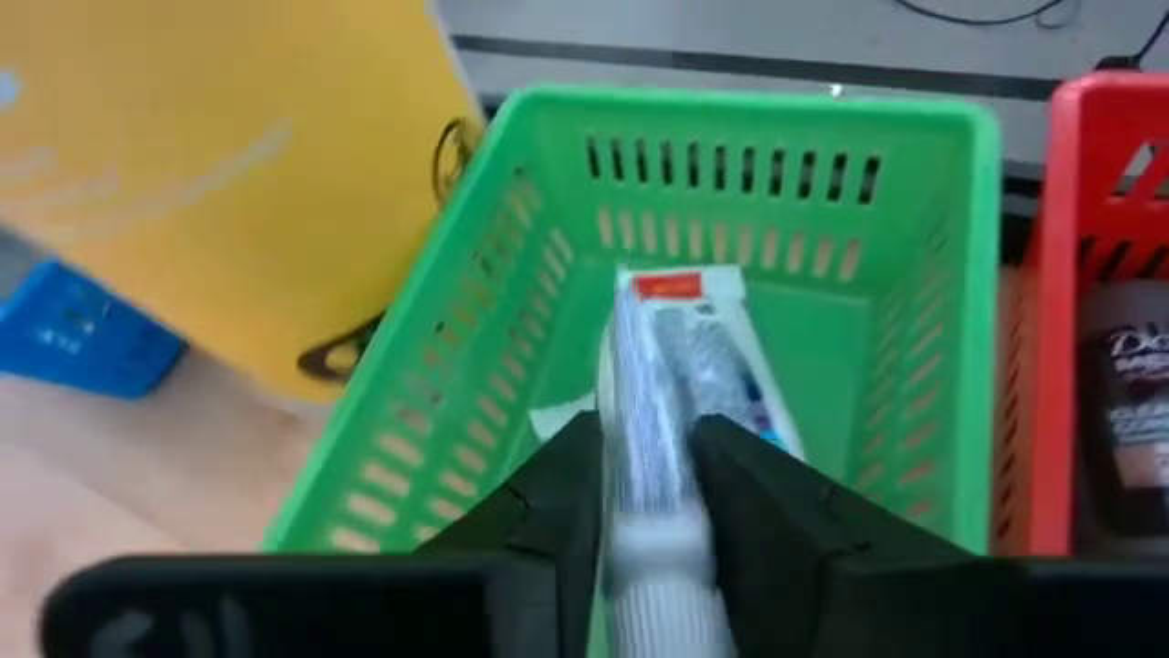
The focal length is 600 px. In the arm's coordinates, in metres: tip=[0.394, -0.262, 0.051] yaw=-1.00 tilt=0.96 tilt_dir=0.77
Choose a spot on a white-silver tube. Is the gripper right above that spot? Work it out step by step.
White-silver tube: pixel (643, 413)
Going straight down, the gripper lands at: (646, 437)
Error right in the picture ≈ 0.001 m
Error up in the picture ≈ 0.000 m
Picture right, in the arm's axes = (cos(yaw), sin(yaw)) = (cos(-1.00), sin(-1.00)) = (0.540, -0.841)
Picture up, in the arm's axes = (-sin(yaw), cos(yaw)) = (0.841, 0.540)
Move = error right · picture right + error up · picture up = 0.001 · (0.540, -0.841) + 0.000 · (0.841, 0.540) = (0.001, -0.001) m
Target = tip + move = (0.394, -0.262) + (0.001, -0.001) = (0.395, -0.263) m
Length of the move = √(0.001² + (-0.001)²) = 0.001 m
Lined up (within 0.02 m)? 0.001 < 0.02, so yes
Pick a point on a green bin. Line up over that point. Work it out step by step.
Green bin: pixel (914, 329)
Going straight down, the gripper lands at: (646, 437)
Error right in the picture ≈ 0.057 m
Error up in the picture ≈ 0.030 m
Picture right, in the arm's axes = (cos(yaw), sin(yaw)) = (cos(-1.00), sin(-1.00)) = (0.540, -0.841)
Picture up, in the arm's axes = (-sin(yaw), cos(yaw)) = (0.841, 0.540)
Move = error right · picture right + error up · picture up = 0.057 · (0.540, -0.841) + 0.030 · (0.841, 0.540) = (0.056, -0.032) m
Target = tip + move = (0.394, -0.262) + (0.056, -0.032) = (0.450, -0.294) m
Length of the move = √(0.056² + (-0.032)²) = 0.064 m
Lined up before the move (within 0.02 m)? 0.064 ≥ 0.02, so no
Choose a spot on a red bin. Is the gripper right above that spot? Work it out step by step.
Red bin: pixel (1096, 311)
Going straight down, the gripper lands at: (646, 437)
Error right in the picture ≈ 0.100 m
Error up in the picture ≈ 0.035 m
Picture right, in the arm's axes = (cos(yaw), sin(yaw)) = (cos(-1.00), sin(-1.00)) = (0.540, -0.841)
Picture up, in the arm's axes = (-sin(yaw), cos(yaw)) = (0.841, 0.540)
Move = error right · picture right + error up · picture up = 0.100 · (0.540, -0.841) + 0.035 · (0.841, 0.540) = (0.083, -0.065) m
Target = tip + move = (0.394, -0.262) + (0.083, -0.065) = (0.477, -0.327) m
Length of the move = √(0.083² + (-0.065)²) = 0.105 m
Lined up (within 0.02 m)? 0.105 ≥ 0.02, so no
